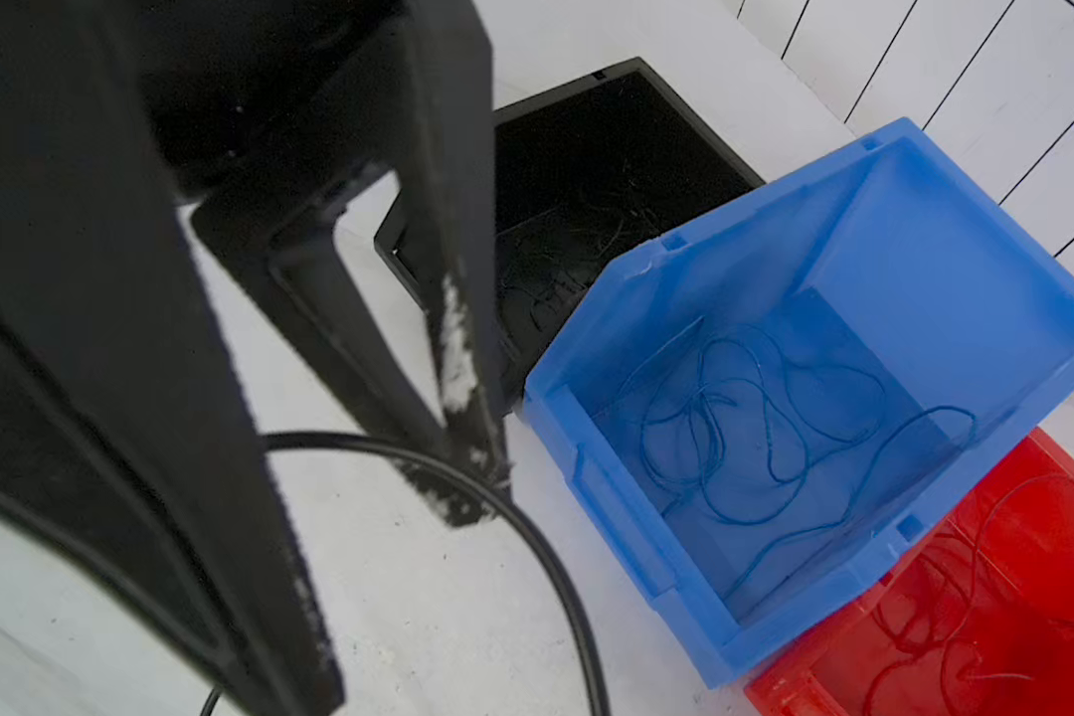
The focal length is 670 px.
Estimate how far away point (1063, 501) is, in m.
0.32
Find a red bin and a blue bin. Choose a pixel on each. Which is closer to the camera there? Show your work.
Red bin: at (975, 701), depth ≈ 33.9 cm
Blue bin: at (803, 366), depth ≈ 41.2 cm
Compare the depths: 33.9 < 41.2
Closer: red bin
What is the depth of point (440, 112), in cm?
9.4
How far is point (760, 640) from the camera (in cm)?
25.8
